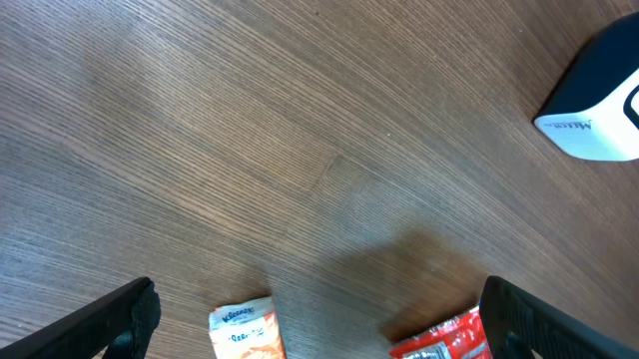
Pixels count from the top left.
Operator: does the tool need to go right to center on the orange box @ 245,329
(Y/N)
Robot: N
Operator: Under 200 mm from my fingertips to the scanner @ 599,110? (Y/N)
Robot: N
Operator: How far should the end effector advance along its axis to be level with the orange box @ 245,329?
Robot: About 0.102 m
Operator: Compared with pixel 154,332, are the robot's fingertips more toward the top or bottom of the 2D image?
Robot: Top
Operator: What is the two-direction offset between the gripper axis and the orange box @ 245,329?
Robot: Left 0.058 m, down 0.141 m
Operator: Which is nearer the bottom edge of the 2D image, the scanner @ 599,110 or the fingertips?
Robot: The fingertips
